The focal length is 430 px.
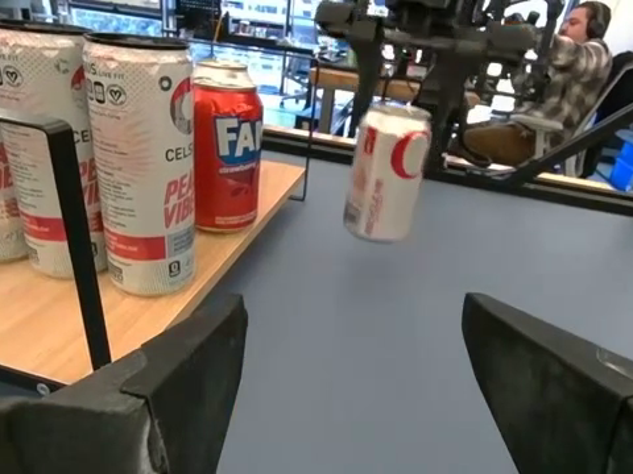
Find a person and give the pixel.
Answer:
(562, 66)

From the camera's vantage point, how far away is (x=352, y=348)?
0.344m

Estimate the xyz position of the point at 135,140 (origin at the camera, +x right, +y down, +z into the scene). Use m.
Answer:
(-0.105, -0.056, 0.247)

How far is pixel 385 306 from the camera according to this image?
1.329ft

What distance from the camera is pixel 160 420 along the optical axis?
61 millimetres

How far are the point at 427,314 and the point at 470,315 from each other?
0.309 meters

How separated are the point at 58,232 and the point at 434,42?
1.112 ft

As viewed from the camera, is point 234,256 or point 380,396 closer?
point 380,396

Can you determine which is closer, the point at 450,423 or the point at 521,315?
the point at 521,315

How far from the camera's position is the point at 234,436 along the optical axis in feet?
0.833

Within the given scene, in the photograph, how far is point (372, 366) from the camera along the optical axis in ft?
1.075

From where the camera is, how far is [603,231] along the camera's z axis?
0.668m

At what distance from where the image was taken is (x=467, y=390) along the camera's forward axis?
316 mm

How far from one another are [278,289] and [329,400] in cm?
14.1

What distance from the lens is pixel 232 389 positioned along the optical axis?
9.4 cm

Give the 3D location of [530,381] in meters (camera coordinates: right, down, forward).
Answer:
(0.040, 0.027, 0.078)

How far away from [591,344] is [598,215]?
79.8 centimetres

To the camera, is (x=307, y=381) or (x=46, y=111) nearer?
(x=46, y=111)
